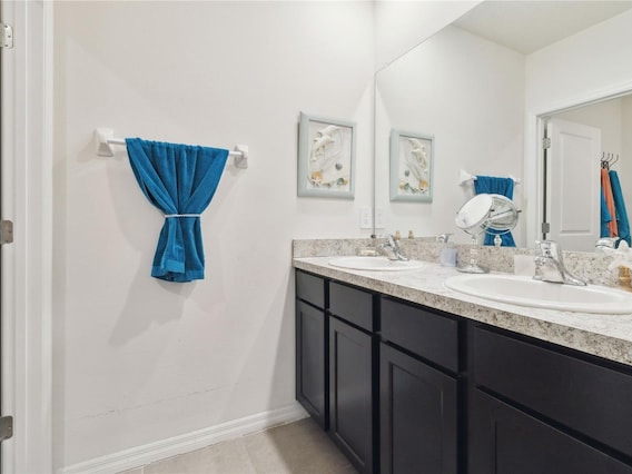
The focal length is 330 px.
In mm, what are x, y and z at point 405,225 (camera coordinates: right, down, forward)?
(518, -67, 1917)

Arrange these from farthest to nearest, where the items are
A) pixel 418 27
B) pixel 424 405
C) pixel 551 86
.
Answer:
pixel 418 27, pixel 551 86, pixel 424 405

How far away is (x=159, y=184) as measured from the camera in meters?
1.46

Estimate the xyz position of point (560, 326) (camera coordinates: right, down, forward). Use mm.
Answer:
(466, 171, 631)

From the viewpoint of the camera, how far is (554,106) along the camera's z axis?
1.21 metres

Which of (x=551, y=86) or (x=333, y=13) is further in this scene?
(x=333, y=13)

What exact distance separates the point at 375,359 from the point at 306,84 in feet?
4.85

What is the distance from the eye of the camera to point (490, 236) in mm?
1427

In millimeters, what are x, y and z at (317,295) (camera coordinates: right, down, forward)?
(9, 280, 1598)

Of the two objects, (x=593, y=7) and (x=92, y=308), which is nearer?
(x=593, y=7)

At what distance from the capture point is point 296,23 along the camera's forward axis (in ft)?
6.01

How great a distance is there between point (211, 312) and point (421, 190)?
4.19 ft

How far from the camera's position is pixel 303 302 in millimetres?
1756

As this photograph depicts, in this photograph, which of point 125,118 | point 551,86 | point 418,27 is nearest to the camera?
point 551,86

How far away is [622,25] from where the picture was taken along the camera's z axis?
1034mm

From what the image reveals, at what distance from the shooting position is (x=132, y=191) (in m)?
1.48

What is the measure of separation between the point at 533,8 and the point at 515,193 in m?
0.71

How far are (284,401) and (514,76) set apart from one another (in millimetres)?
1891

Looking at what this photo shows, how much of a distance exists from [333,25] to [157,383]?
2117 millimetres

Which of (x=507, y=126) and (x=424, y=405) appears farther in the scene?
(x=507, y=126)

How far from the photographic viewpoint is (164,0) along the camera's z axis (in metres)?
1.53

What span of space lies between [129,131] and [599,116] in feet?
5.86

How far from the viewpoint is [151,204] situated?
4.89ft
